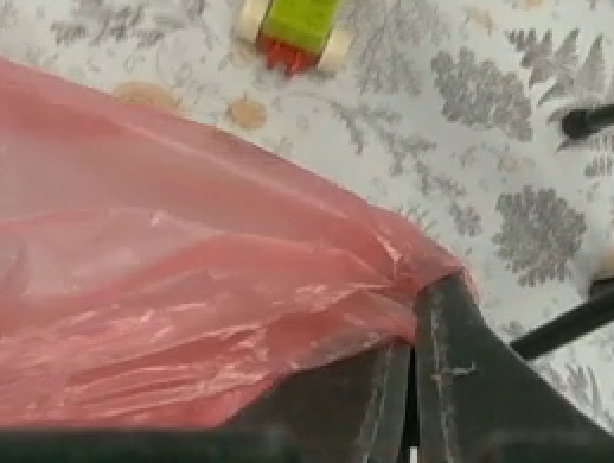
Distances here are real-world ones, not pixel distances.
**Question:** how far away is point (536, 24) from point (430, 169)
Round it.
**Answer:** 5 in.

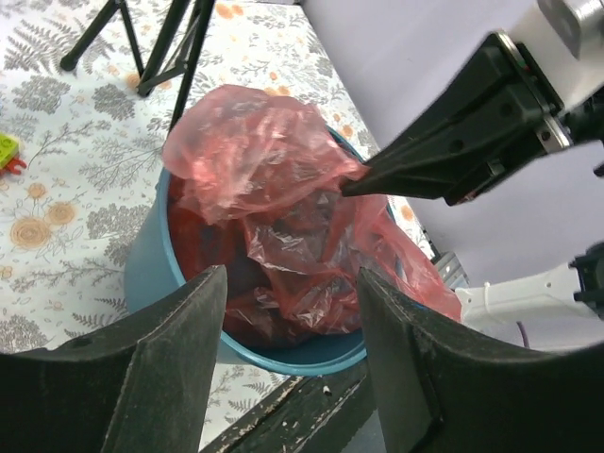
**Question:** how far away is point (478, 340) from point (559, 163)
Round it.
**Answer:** 32 in.

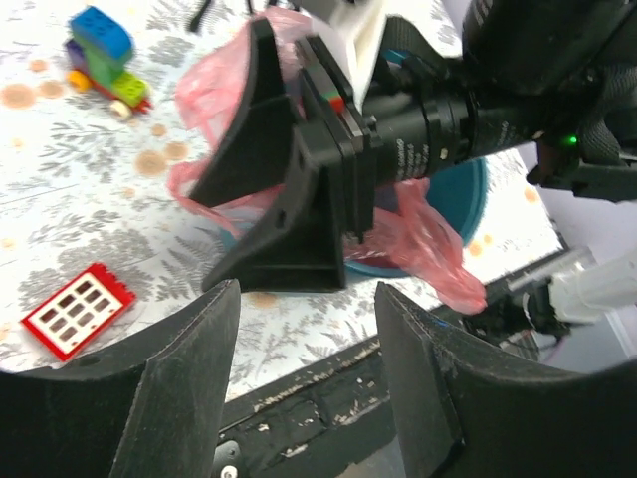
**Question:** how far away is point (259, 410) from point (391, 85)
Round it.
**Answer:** 17 in.

